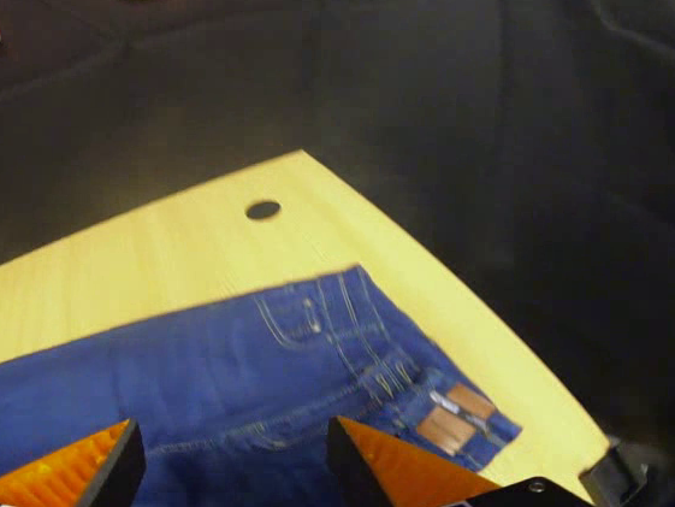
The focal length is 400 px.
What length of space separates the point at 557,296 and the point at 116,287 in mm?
930

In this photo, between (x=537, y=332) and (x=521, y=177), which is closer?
(x=521, y=177)

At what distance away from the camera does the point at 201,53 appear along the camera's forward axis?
434mm

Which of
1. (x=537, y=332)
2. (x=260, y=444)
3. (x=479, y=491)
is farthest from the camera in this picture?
(x=537, y=332)

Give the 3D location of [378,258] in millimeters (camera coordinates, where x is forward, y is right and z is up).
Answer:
(495, 53, -7)

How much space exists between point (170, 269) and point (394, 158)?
0.512 metres

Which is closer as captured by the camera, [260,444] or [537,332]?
[260,444]

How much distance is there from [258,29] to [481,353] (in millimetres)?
532

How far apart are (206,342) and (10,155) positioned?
1.305 feet

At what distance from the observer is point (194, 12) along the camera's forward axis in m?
0.381

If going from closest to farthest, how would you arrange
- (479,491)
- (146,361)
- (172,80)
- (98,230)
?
(479,491), (146,361), (172,80), (98,230)

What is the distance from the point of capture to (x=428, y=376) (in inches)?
12.31

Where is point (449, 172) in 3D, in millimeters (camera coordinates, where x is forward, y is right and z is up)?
(766, 239, 184)

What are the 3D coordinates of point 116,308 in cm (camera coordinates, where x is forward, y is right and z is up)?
(42.4, -27.6, -8.1)

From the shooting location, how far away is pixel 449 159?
2.436ft

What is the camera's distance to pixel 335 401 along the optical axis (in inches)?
12.41

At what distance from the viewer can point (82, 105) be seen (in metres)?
0.388

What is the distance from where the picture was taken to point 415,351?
0.367 meters

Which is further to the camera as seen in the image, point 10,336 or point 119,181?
point 119,181

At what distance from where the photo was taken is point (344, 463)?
12.6 centimetres

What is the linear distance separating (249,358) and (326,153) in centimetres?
50.9

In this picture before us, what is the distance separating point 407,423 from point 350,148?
60.3cm

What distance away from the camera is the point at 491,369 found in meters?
0.356
